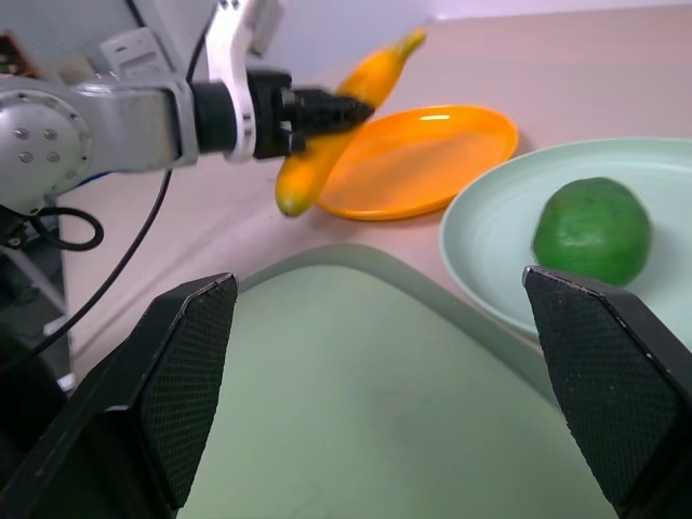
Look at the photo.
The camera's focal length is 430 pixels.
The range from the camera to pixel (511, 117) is 43.1 cm.
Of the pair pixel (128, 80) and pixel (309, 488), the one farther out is pixel (128, 80).
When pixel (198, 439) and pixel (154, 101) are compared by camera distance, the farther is pixel (154, 101).
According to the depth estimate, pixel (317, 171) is 32.6 cm from the camera.
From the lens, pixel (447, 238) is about 26.8 cm away.
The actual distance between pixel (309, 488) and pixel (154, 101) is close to 23.1 cm.
